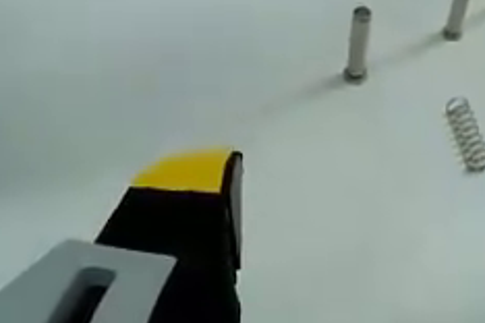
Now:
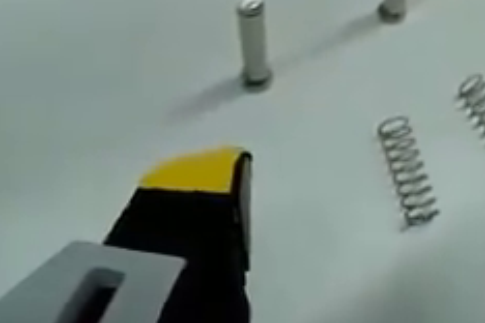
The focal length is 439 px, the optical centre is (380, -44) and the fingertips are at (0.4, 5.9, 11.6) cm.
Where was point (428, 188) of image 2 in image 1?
[483, 149]
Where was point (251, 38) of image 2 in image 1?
[356, 41]
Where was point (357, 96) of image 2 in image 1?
[427, 89]
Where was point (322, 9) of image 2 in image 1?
[398, 28]
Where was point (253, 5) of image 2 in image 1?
[364, 10]
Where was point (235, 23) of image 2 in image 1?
[348, 25]
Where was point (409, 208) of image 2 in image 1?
[470, 162]
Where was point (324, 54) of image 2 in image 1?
[402, 62]
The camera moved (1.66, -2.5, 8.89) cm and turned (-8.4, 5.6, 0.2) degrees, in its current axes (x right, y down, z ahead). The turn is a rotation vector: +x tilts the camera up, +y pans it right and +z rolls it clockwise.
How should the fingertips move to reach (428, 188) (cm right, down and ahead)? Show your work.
Same point in image 1: (483, 149)
Lens distortion: significant, but it mostly cancels in the depth
With the camera's turn undone = (483, 149) rotated by (8.4, -5.6, -0.2) degrees = (435, 73)
Parallax in y = 73 − 188 = -115 px
Pixels from centre = 73 − (-44) = 117 px
Depth = (focal length × move down − pixels from centre × move ahead) / parallax = (439 × (-2.5) − 117 × 8.89) / (-115) = (-1097.5 − 1040.13) / (-115) = -2137.63 / (-115) = 18.6 cm
Right of the camera ≈ 2.3 cm
Down from the camera ≈ 10.9 cm
Offset = (right, down, depth) − fingertips = (2.3, 10.9, 18.6) − (0.4, 5.9, 11.6) = (1.9, 5.0, 7.0) cm
Between the fingers? no
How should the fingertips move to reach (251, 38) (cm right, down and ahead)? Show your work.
Same point in image 1: (356, 41)
Lens distortion: too large to triangulate
Depth by eye ≈ 18.5 cm
Right of the camera ≈ -5.7 cm
Down from the camera ≈ 3.6 cm
Offset = (right, down, depth) − fingertips = (-5.7, 3.6, 18.5) − (0.4, 5.9, 11.6) = (-6.1, -2.3, 6.9) cm
Between the fingers? no
